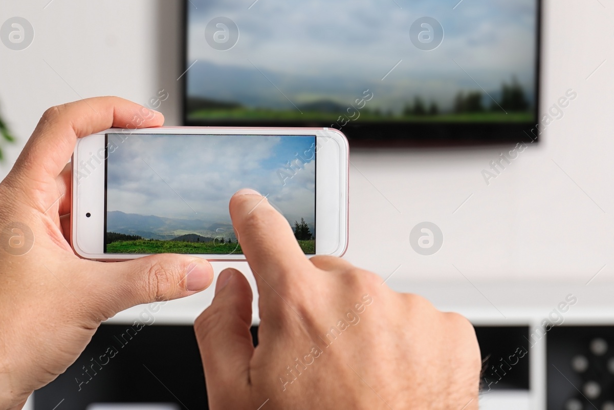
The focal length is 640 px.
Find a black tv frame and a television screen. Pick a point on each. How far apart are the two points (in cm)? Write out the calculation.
Black tv frame: pixel (384, 129), depth ≈ 164.9 cm
Television screen: pixel (365, 26), depth ≈ 163.3 cm
Difference across the image ≈ 26.5 cm
Depth difference = 164.9 - 163.3 = 1.6 cm
Straight-line distance = sqrt(difference across the image^2 + depth difference^2) = sqrt(26.5^2 + 1.6^2) = 26.5 cm
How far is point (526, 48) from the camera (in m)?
1.638
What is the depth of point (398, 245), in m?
1.725
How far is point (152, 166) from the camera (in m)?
0.925
